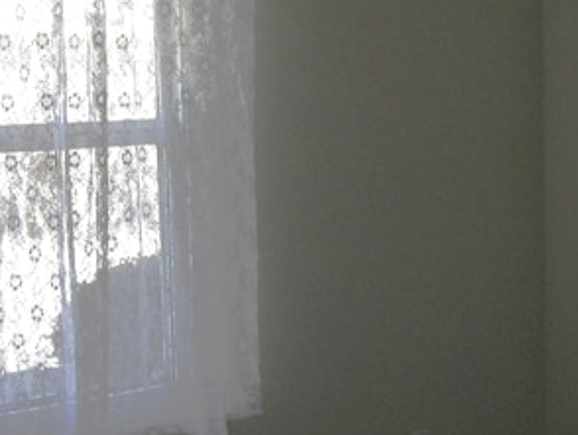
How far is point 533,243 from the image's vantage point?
14.1ft

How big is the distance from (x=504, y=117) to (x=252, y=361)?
1306 mm

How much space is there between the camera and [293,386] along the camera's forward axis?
146 inches

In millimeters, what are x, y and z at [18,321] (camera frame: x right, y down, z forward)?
(-663, 256, 3010)

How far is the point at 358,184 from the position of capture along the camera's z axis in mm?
3823

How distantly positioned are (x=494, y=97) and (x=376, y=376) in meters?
1.02

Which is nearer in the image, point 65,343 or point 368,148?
point 65,343

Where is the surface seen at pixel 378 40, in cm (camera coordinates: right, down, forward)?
(28, -55, 384)

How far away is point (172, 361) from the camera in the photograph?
333 centimetres

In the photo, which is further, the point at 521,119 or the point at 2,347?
the point at 521,119

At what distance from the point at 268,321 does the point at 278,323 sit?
0.12ft

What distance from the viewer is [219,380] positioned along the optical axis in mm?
3386

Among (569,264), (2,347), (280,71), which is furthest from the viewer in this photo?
(569,264)

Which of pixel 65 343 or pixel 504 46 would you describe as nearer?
pixel 65 343

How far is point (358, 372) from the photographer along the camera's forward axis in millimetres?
3863

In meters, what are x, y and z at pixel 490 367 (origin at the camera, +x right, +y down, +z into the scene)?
(0.68, 0.51, 4.22)

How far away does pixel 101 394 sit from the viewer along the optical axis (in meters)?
3.16

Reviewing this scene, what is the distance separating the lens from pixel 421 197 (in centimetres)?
399

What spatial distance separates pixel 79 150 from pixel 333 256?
39.3 inches

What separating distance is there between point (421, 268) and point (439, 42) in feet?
2.40

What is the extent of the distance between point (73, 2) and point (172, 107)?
384mm

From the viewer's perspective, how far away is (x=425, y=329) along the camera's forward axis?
4035mm

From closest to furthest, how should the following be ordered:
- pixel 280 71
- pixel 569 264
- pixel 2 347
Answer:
pixel 2 347 → pixel 280 71 → pixel 569 264
